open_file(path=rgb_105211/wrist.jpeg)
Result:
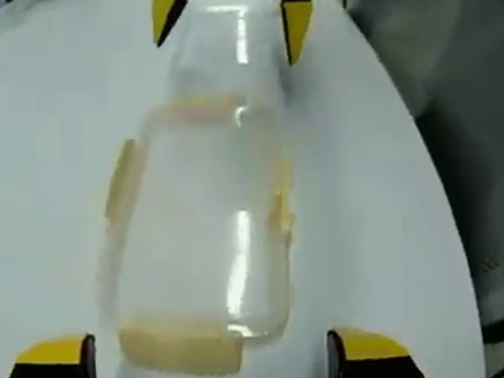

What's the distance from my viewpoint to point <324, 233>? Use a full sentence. Along the camera's viewing axis, point <324, 233> is 7.7 inches out.
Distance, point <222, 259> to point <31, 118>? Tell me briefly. Straight-line distance, point <222, 259> to point <31, 118>: 9.6 inches.
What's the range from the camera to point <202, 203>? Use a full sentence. Point <202, 203> appears at a camera distance of 8.1 inches.
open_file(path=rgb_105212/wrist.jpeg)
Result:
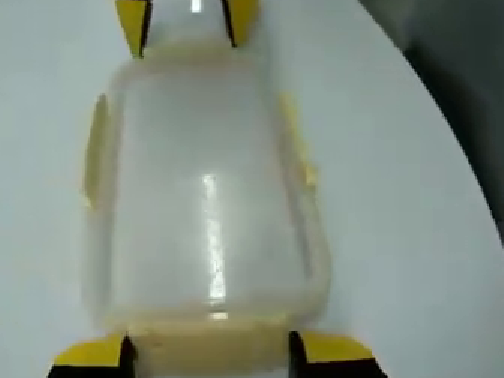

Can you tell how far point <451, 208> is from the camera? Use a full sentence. The depth at point <451, 208> is 6.6 inches.
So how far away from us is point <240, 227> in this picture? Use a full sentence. The picture puts point <240, 227> at a depth of 6.0 inches.
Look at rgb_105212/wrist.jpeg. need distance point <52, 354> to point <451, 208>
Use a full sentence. The estimated distance from point <451, 208> to point <52, 354> is 9.1 inches.
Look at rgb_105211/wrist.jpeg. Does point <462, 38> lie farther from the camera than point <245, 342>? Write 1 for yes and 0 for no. 1
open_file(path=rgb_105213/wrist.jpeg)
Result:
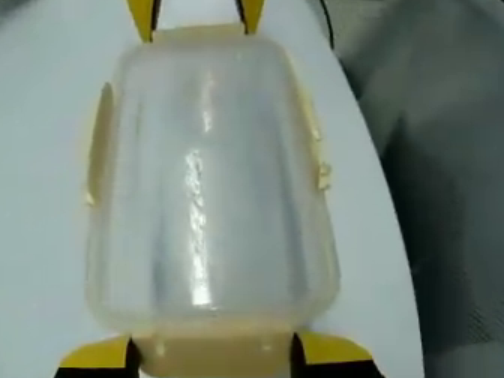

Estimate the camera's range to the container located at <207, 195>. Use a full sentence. The picture puts the container located at <207, 195> at a depth of 8.5 inches.
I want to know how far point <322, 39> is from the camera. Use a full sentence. The range from the camera to point <322, 39> is 14.3 inches.
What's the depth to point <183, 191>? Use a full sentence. From the lens, point <183, 191> is about 8.5 inches away.
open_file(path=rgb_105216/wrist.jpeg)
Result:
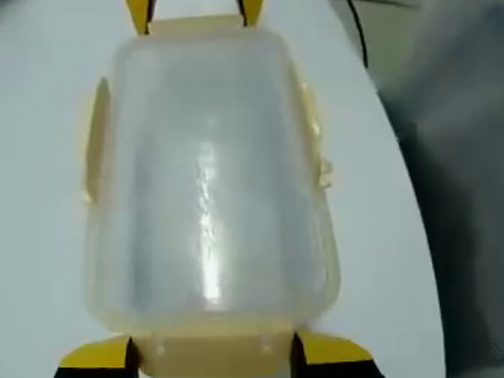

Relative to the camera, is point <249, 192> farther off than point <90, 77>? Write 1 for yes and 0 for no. 0
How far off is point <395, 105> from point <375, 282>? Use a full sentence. The 3D distance between point <375, 282> and point <395, 105> comes to 6.9 inches.
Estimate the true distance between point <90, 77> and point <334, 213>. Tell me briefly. Straight-line distance, point <90, 77> to point <334, 213>: 10.3 inches.
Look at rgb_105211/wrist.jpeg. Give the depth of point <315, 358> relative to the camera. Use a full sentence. Point <315, 358> lies at roughly 5.9 inches from the camera.
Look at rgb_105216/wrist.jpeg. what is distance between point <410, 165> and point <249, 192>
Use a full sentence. The distance from point <410, 165> to point <249, 192> is 6.8 inches.
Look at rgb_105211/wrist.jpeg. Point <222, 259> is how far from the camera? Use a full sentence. Point <222, 259> has a depth from the camera of 7.2 inches.
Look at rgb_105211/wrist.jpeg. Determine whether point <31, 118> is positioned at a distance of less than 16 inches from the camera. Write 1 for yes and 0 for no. 1
